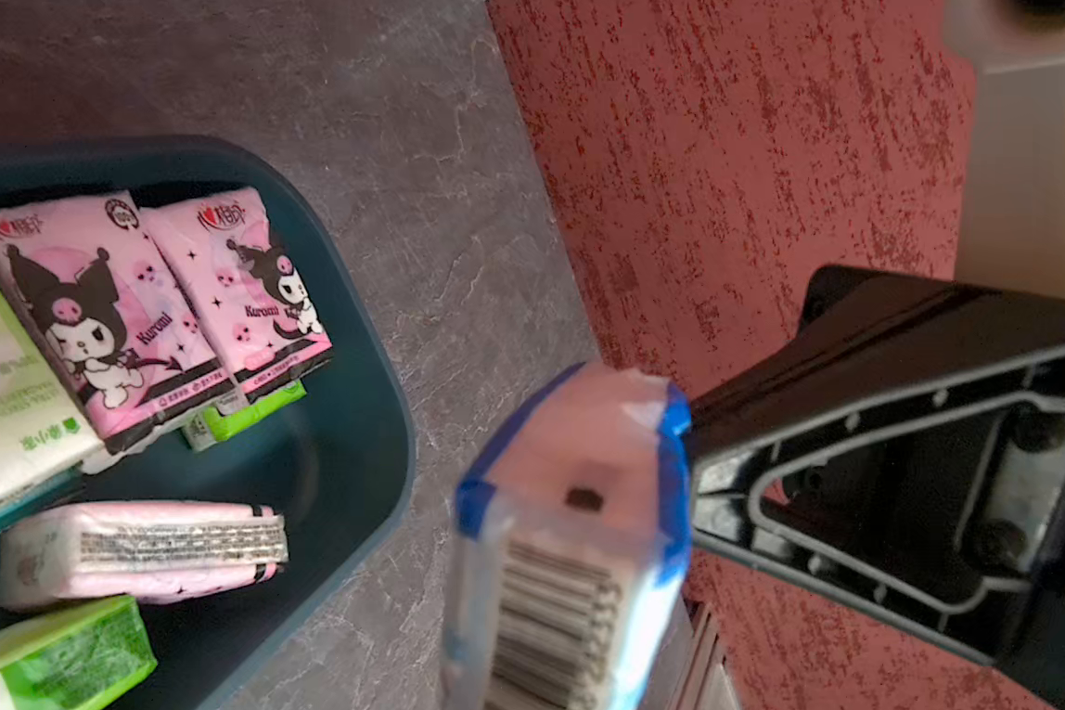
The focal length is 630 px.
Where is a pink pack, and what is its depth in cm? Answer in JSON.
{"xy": [73, 260], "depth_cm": 19.4}
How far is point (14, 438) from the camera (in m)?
0.170
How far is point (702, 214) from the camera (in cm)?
66.0
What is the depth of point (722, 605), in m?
0.785
